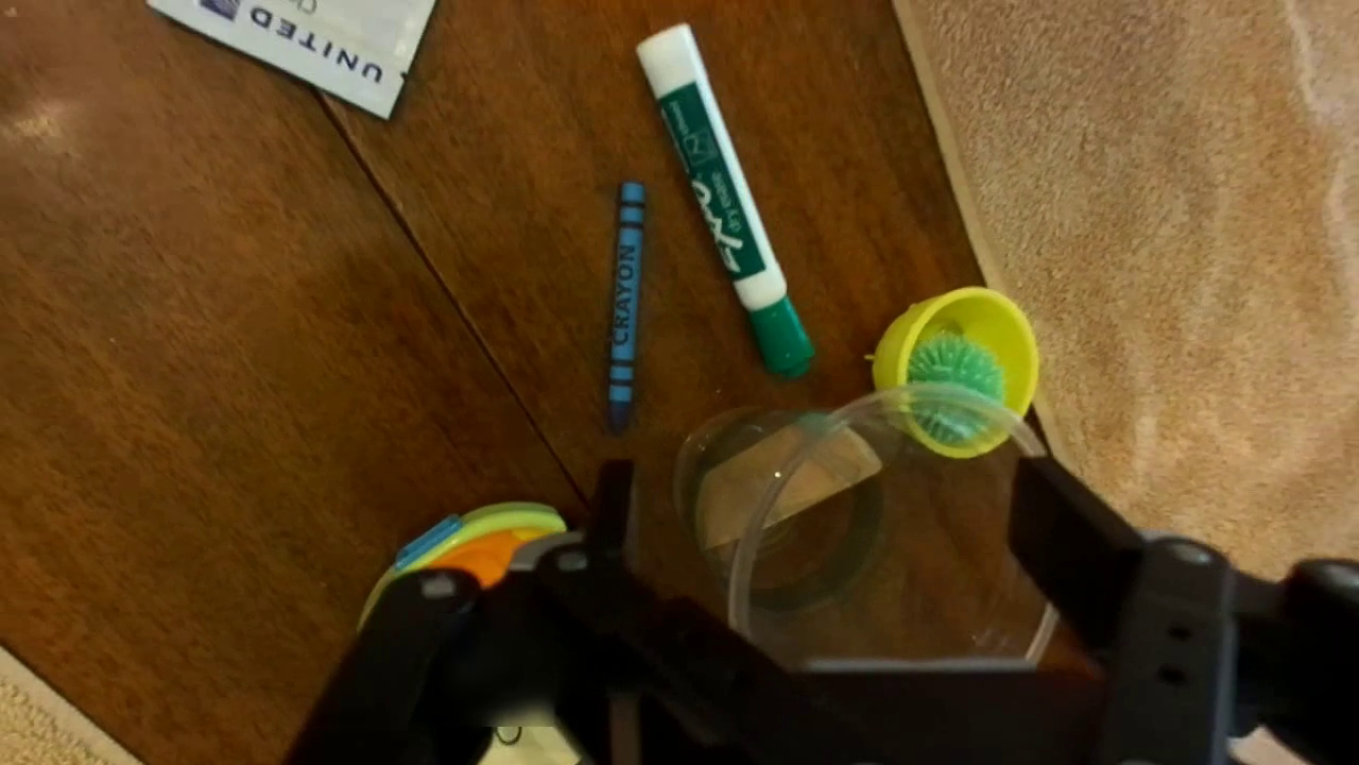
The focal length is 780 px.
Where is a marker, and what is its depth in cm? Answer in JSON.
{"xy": [717, 197], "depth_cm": 25.6}
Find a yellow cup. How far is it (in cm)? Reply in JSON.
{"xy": [1019, 356], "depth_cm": 28.4}
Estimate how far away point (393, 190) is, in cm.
23.7
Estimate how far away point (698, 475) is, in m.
0.267
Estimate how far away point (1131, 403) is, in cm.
34.1
